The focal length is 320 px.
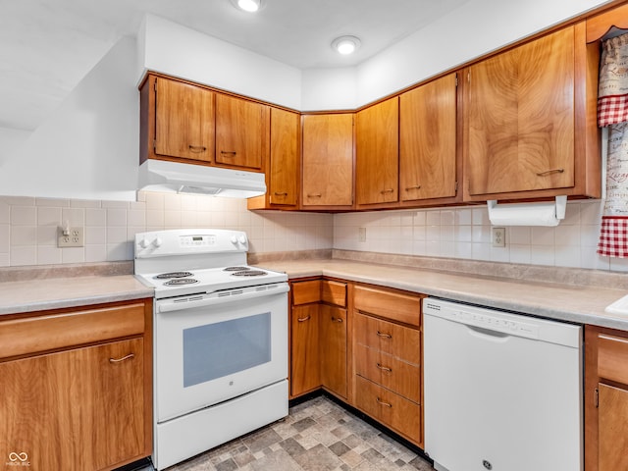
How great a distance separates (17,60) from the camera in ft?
6.55

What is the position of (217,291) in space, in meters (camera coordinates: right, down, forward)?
(-0.50, 0.29, 1.64)

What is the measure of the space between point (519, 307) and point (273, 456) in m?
1.36

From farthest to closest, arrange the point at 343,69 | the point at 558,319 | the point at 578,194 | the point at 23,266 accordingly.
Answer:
the point at 343,69 > the point at 23,266 > the point at 578,194 > the point at 558,319

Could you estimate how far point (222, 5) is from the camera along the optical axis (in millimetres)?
1671

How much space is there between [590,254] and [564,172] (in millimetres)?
457

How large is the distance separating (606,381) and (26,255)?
257 cm

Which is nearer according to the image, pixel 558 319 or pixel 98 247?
pixel 558 319

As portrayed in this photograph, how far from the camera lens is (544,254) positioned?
65.1 inches

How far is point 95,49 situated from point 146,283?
4.87ft

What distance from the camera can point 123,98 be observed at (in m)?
1.98

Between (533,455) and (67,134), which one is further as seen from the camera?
(67,134)

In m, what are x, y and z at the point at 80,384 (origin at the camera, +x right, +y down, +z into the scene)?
(-0.98, 0.63, 1.34)

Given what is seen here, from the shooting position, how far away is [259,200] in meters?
2.33

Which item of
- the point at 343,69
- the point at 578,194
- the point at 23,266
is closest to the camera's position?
the point at 578,194

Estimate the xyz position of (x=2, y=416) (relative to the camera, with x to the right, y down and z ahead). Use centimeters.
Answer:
(-117, 68, 120)

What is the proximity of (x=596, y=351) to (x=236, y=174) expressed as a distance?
1872 millimetres

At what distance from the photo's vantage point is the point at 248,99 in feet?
7.02

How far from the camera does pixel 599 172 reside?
141 centimetres

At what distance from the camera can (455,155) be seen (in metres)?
1.73

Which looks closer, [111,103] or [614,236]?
[614,236]

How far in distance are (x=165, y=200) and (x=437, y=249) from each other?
1.84 m

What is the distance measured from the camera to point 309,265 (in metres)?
2.36
